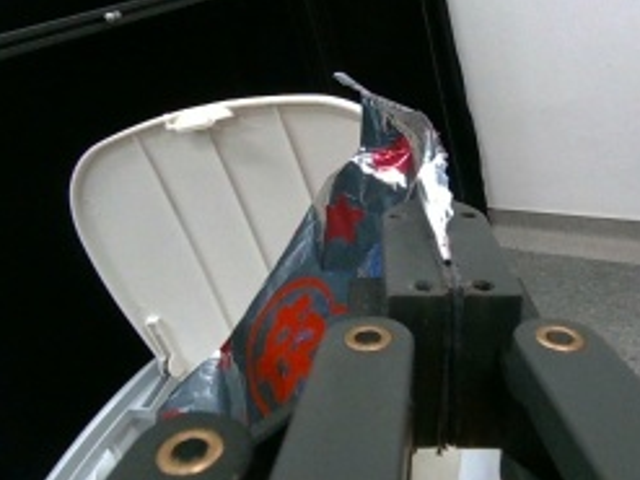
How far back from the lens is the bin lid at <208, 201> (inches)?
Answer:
9.8 inches.
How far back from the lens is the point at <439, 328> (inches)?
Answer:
3.1 inches.
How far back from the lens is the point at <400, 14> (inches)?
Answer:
57.2 inches.
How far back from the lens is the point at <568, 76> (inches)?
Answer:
60.6 inches.
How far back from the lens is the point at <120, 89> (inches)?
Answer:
47.2 inches.
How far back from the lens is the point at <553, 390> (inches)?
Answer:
2.4 inches.
